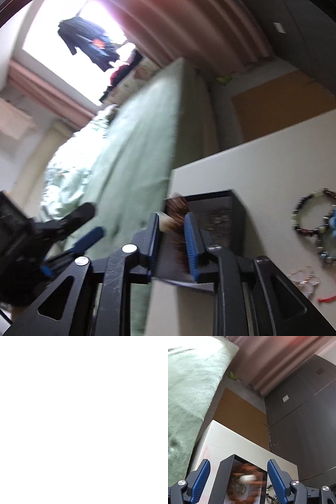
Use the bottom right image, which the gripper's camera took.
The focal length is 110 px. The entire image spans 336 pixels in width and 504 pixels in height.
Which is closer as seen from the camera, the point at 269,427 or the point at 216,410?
the point at 216,410

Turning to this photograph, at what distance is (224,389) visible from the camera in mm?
1228

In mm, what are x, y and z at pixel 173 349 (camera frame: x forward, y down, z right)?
(354, -366, -361)

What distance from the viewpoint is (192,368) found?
372 mm

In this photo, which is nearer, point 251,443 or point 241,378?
point 251,443

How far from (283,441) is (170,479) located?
104.6cm

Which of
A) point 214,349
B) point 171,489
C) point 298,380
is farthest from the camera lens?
point 298,380

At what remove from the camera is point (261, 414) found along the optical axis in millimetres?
1467

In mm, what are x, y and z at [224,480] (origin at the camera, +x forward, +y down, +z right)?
(171, 108, -47)

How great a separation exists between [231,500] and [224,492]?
7.3 cm

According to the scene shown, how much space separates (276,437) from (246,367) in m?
0.990

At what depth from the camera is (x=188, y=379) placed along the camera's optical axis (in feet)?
1.049

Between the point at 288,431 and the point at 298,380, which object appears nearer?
the point at 288,431

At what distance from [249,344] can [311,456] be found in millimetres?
1425

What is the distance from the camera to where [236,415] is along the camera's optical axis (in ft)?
3.628

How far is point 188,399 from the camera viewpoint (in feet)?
0.908

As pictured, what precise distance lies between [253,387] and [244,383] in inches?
6.08

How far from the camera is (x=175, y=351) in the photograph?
360mm

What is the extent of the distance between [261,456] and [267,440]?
2.910 ft

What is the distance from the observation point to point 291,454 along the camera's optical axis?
0.915 m

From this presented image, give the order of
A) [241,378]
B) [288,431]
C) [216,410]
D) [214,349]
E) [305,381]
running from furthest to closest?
1. [241,378]
2. [305,381]
3. [288,431]
4. [216,410]
5. [214,349]

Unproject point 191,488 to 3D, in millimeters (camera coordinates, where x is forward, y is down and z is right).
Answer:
(60, 49, -43)

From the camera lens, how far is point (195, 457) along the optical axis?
0.220 meters
